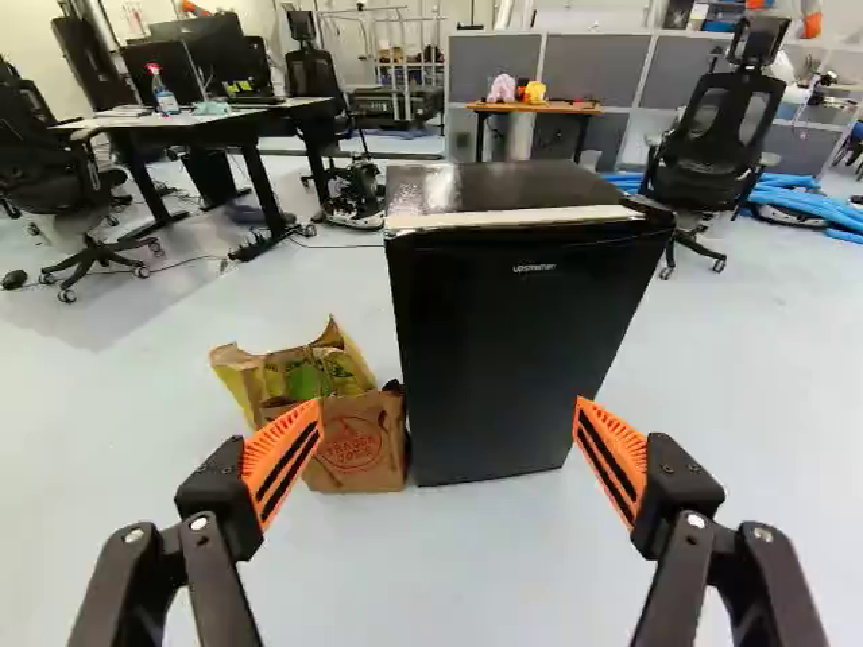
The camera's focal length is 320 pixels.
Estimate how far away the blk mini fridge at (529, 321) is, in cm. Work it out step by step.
True size ≈ 44.4 cm
Edges: (395, 326), (631, 318)
Apparent size = √((631 - 395)² + (326 - 318)²) = 236 px
Distance = focal length · true size / apparent size = 320 · 44.4 / 236 = 60.2 cm
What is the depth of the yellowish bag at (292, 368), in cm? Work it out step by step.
True size ≈ 43.8 cm
Edges: (228, 390), (356, 348)
Apparent size = √((356 - 228)² + (390 - 348)²) = 135 px
Distance = focal length · true size / apparent size = 320 · 43.8 / 135 = 103.8 cm
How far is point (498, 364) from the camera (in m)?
0.644
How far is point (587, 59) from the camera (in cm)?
247.7
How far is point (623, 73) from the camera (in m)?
2.532
